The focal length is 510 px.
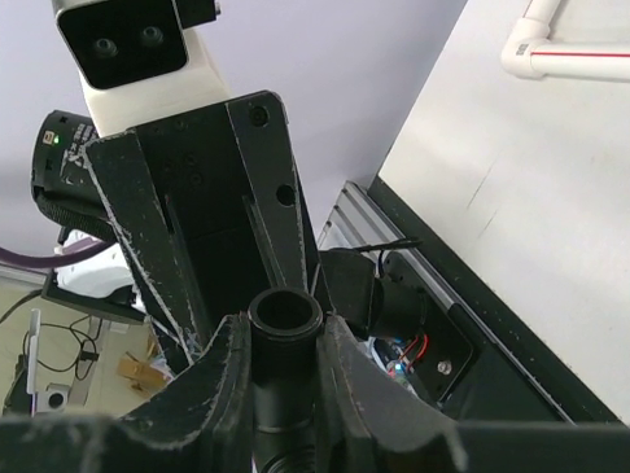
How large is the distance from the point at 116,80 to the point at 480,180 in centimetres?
41.5

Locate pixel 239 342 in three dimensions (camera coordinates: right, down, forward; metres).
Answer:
(-0.017, 0.024, 0.114)

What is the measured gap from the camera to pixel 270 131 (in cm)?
20.0

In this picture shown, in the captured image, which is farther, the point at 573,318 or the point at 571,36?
the point at 571,36

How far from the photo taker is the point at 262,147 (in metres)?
0.198

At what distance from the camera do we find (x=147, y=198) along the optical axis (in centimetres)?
18.8

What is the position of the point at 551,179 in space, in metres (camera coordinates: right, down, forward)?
(0.205, -0.049, 0.450)

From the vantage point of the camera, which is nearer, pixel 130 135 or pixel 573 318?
pixel 130 135

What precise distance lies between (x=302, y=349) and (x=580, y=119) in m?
0.405

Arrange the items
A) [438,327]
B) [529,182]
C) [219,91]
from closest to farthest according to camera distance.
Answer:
[219,91], [529,182], [438,327]

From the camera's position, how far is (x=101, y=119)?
0.658 ft

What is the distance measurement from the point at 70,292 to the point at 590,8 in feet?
1.838

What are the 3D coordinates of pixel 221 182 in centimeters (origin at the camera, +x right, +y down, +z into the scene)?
(-3.9, -2.2, 20.9)

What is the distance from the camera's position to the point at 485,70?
0.576 meters

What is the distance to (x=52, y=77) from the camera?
625mm

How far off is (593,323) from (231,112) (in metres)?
0.316

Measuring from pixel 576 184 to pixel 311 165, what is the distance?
414mm

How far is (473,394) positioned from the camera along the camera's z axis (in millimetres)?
450

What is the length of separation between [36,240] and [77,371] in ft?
0.722

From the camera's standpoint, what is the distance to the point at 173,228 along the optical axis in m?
0.196

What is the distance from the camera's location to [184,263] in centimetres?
18.7

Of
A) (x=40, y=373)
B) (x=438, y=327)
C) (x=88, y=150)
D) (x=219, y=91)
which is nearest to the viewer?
(x=88, y=150)

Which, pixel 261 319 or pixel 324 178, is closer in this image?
pixel 261 319
